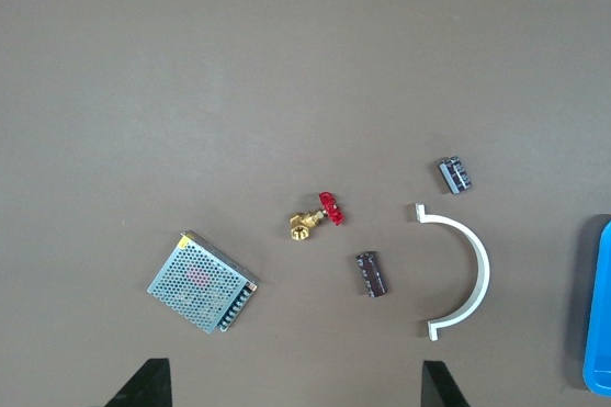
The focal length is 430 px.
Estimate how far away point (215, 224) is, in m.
0.628
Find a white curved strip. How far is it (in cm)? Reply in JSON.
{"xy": [476, 297], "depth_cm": 60.5}
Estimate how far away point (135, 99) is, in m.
0.610
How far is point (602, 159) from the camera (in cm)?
60.3
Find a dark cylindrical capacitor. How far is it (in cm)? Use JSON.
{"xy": [369, 267], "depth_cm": 60.6}
